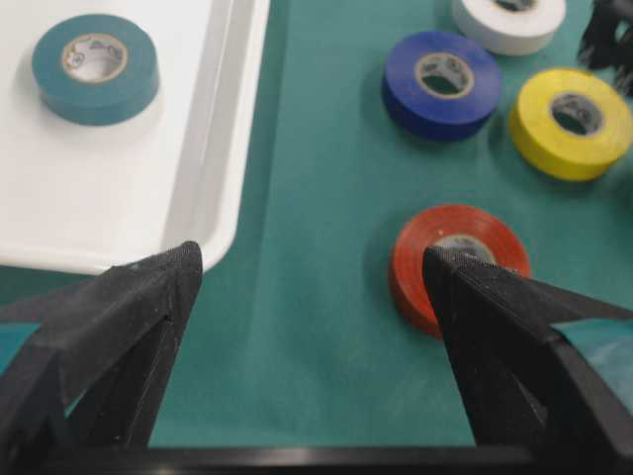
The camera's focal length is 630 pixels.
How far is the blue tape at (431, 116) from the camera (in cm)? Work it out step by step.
True size ≈ 7.2 cm
Opposite edges: (385, 72), (499, 100)
Apparent size = √((499 − 385)² + (100 − 72)²) = 117 px
Distance from the camera = focal length × true size / apparent size = 630 × 7.2 / 117 = 38.8 cm
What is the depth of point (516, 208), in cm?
37.4
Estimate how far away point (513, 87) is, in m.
0.419
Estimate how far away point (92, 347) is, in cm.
9.7
